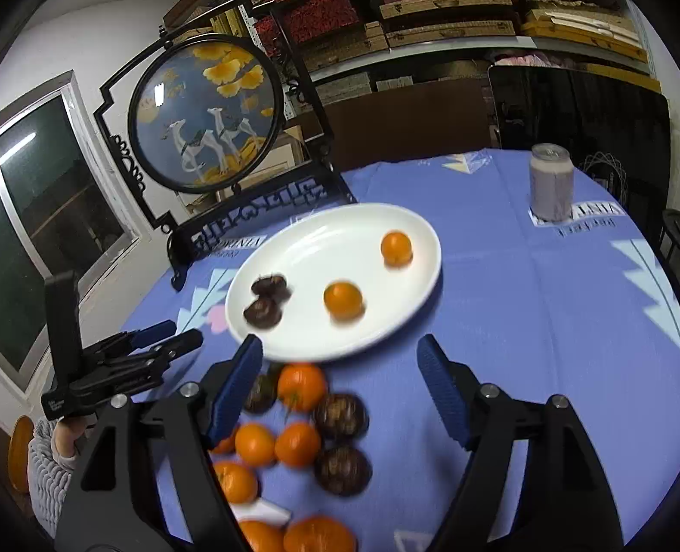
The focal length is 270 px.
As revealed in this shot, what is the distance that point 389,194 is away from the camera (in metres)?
0.447

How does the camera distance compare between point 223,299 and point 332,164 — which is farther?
point 332,164

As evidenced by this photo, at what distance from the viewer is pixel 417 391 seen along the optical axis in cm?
18.7

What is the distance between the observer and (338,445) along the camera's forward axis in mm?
158

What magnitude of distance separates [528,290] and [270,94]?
18.26 inches

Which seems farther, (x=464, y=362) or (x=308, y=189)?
(x=308, y=189)

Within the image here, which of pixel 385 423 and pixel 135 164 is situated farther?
pixel 135 164

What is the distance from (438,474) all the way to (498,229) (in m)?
0.282

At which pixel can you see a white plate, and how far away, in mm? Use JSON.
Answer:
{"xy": [416, 227], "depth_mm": 301}

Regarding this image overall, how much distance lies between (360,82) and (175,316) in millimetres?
1104

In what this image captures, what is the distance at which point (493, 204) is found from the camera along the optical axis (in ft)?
1.074

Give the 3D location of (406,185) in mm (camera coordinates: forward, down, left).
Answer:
(450, -164, -121)

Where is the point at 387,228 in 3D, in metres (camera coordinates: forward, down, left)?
(0.343, -0.063, -0.063)

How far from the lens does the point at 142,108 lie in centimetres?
30.7

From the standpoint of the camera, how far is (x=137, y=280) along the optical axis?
3.526 ft

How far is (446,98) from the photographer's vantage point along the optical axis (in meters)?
0.794

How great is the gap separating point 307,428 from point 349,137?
115.7 centimetres

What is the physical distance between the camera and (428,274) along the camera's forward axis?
0.240 m
